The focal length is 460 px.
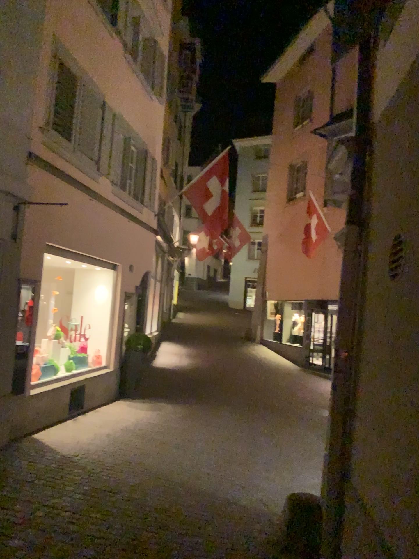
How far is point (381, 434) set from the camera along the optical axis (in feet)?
8.24

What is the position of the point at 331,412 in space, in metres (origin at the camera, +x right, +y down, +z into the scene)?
(0.92, 1.04, 3.47)

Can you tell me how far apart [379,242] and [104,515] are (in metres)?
3.27

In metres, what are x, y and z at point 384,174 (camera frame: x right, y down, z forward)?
(1.18, -0.67, 3.12)

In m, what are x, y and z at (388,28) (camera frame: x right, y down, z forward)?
(1.14, -1.56, 2.94)

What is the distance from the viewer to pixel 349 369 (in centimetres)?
338

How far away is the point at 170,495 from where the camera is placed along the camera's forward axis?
468cm

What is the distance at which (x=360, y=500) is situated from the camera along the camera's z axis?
2.65 m

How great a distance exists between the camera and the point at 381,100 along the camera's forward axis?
9.97 feet

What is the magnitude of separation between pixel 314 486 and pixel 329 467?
1696 mm

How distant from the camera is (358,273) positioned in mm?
3240

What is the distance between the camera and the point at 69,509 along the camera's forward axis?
13.5 feet

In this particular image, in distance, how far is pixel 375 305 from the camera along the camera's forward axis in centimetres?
289

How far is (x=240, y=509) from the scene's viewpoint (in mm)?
4488
